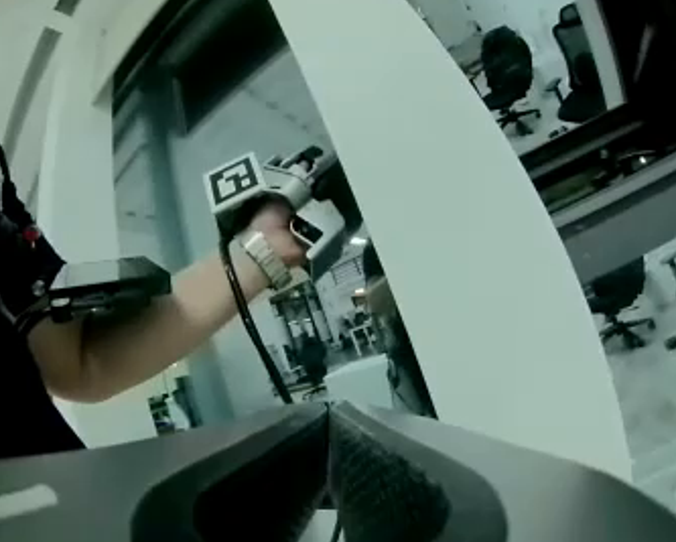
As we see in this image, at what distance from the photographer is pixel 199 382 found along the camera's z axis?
2.742 ft

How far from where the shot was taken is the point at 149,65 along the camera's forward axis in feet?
3.56

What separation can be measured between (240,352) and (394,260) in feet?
3.05

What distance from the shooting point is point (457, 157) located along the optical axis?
0.477ft

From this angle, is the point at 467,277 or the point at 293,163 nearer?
the point at 467,277

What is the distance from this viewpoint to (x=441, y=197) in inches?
5.92

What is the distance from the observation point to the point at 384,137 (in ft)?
0.54

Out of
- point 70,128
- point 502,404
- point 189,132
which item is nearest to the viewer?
point 502,404

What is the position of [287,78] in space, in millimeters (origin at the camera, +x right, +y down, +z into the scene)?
(-359, -1364, 1920)

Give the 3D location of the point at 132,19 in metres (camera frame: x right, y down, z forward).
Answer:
(-0.683, -0.828, 0.710)

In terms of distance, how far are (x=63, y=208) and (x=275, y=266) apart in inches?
29.69

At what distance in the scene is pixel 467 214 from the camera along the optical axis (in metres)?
0.14

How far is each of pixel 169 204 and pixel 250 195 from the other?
854mm

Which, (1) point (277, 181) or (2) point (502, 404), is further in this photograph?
(1) point (277, 181)

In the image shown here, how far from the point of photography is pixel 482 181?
14.0cm

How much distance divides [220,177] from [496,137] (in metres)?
0.27

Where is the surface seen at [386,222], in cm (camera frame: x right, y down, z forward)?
(2.7, -2.7, 16.5)

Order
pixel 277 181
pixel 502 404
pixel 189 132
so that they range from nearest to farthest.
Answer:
pixel 502 404
pixel 277 181
pixel 189 132

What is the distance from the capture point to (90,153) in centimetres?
74.2

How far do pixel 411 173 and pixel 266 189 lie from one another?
17.6 centimetres

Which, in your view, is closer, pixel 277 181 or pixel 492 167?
pixel 492 167

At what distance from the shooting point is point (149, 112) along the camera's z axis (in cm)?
106.3
